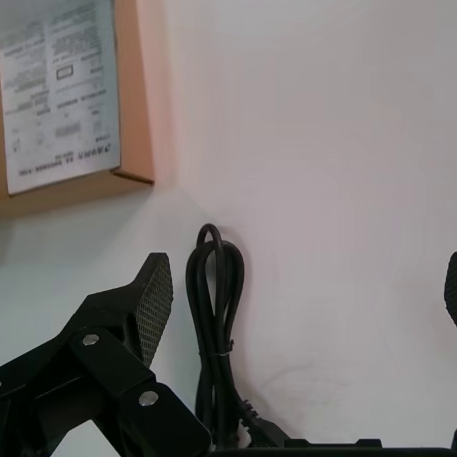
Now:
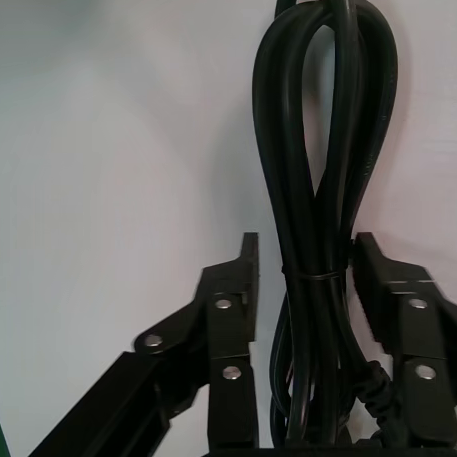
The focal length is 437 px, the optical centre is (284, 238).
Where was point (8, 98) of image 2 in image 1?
[73, 278]
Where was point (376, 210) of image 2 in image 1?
[259, 327]
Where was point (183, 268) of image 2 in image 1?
[164, 367]
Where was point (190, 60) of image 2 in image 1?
[173, 260]
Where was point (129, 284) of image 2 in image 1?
hidden
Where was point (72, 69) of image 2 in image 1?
[112, 264]
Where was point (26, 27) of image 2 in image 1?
[90, 244]
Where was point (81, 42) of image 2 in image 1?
[119, 251]
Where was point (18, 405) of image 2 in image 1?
out of view
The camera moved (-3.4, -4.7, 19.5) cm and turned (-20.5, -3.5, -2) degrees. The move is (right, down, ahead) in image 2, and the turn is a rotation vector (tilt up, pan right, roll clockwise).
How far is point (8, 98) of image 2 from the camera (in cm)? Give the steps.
Match in image 1: (73, 278)
Lens distortion: small
Without the rotation = (73, 278) rotated by (20.5, 3.5, 2) degrees = (100, 113)
Parallax in x = 100 - 8 = 92 px
Pixels from centre = 100 - 284 = -184 px
Depth = (focal length × move right - pixels from centre × move ahead) / parallax = (437 × (-3.4) - (-184) × 19.5) / 92 = (-1485.8 - (-3588)) / 92 = 2102.2 / 92 = 22.8 cm
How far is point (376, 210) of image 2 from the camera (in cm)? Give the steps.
Match in image 1: (259, 327)
Lens distortion: small
Without the rotation = (259, 327) rotated by (20.5, 3.5, 2) degrees = (286, 168)
Parallax in x = 286 - 376 = -90 px
Pixels from centre = 286 - 284 = 2 px
Depth = (focal length × move right - pixels from centre × move ahead) / parallax = (437 × (-3.4) - 2 × 19.5) / (-90) = (-1485.8 - 39) / (-90) = -1524.8 / (-90) = 16.9 cm
